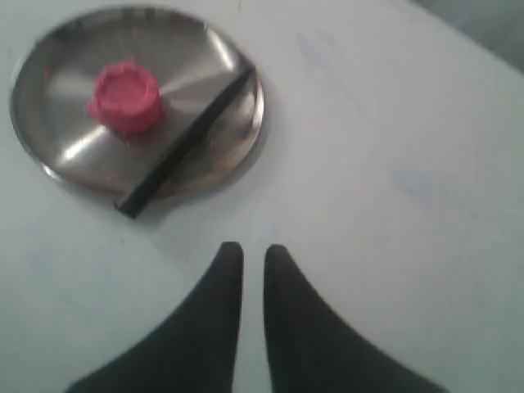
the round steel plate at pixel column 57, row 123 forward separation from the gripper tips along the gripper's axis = 36.0 cm.
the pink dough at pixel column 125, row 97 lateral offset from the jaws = Left 14.4 cm.
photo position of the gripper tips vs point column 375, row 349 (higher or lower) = Higher.
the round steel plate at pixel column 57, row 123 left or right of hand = Left.
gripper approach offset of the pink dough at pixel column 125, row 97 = 34.9 cm.
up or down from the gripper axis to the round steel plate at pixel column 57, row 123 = Down.
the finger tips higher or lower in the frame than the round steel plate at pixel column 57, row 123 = Lower.
